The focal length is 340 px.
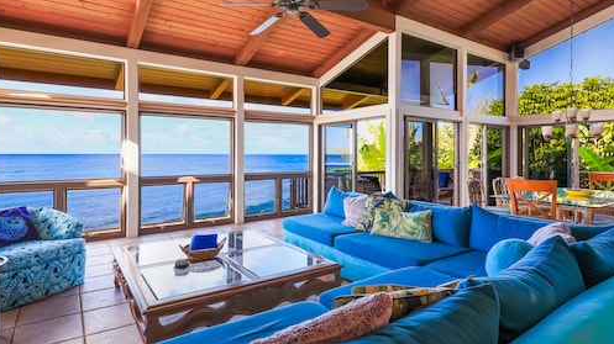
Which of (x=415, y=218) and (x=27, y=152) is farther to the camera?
(x=27, y=152)

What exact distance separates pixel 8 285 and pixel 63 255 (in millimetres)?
461

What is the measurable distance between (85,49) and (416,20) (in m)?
5.39

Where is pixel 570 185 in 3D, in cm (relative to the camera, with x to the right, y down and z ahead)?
(529, 27, 734)

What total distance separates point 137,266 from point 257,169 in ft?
13.8

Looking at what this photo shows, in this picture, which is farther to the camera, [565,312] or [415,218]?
[415,218]

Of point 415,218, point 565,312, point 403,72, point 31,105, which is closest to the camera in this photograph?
point 565,312

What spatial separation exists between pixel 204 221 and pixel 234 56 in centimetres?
307

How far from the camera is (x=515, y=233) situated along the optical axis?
2796 millimetres

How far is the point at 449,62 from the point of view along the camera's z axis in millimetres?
6941

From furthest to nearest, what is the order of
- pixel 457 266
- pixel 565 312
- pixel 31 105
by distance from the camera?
1. pixel 31 105
2. pixel 457 266
3. pixel 565 312

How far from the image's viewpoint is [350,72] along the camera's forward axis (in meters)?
6.76

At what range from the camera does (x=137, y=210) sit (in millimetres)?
5293

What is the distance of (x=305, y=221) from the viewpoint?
170 inches

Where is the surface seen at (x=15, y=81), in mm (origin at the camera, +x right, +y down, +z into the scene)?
(-4025, -1244, 4408)

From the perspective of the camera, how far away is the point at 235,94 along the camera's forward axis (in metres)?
6.27

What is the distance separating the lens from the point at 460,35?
690 centimetres

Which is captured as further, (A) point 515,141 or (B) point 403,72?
(A) point 515,141

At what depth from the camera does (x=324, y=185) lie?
7428 millimetres

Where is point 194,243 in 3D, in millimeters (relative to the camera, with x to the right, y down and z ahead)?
(-951, 601, 2800)

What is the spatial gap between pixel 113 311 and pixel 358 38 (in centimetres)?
573

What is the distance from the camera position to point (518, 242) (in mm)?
1983

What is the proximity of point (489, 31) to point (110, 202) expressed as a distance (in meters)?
7.89
